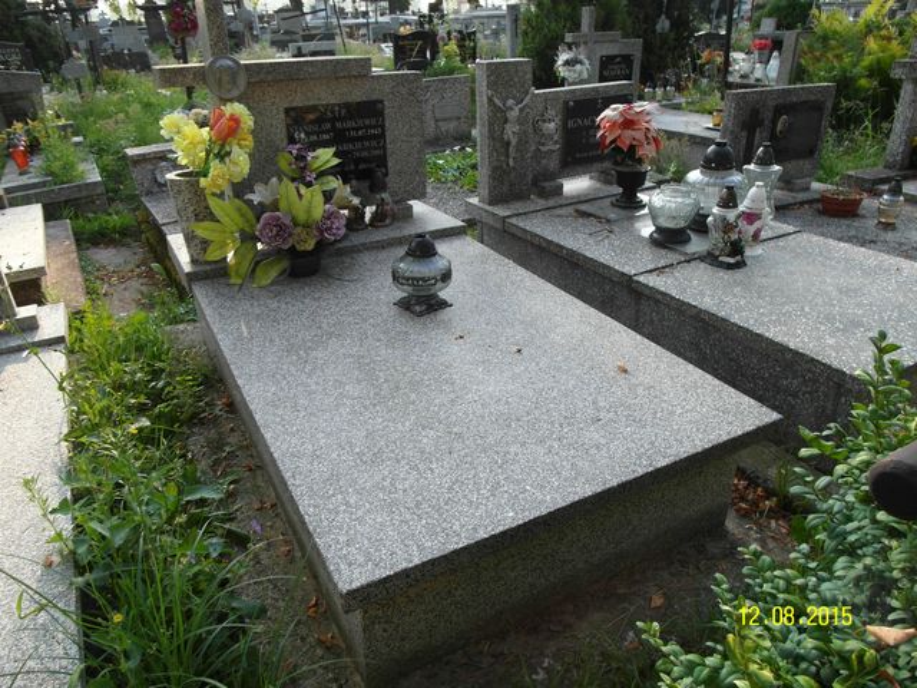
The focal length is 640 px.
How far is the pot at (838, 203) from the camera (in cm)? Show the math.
Endpoints: (819, 200), (862, 202)
Real span ~ 23.9 cm
Apparent span = sqrt((862 - 819)**2 + (202 - 200)**2) = 43 px
Distance from the camera = focal length * real span / apparent span = 640 * 23.9 / 43 = 355.7 cm
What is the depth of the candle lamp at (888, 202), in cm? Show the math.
Endpoints: (900, 178), (882, 226)
Real span ~ 24.8 cm
Apparent span = sqrt((900 - 882)**2 + (226 - 178)**2) = 51 px
Distance from the camera = focal length * real span / apparent span = 640 * 24.8 / 51 = 311.2 cm
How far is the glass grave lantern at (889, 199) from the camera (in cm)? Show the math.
Endpoints: (899, 178), (882, 226)
Real span ~ 24.5 cm
Apparent span = sqrt((899 - 882)**2 + (226 - 178)**2) = 51 px
Distance from the camera = focal length * real span / apparent span = 640 * 24.5 / 51 = 307.5 cm
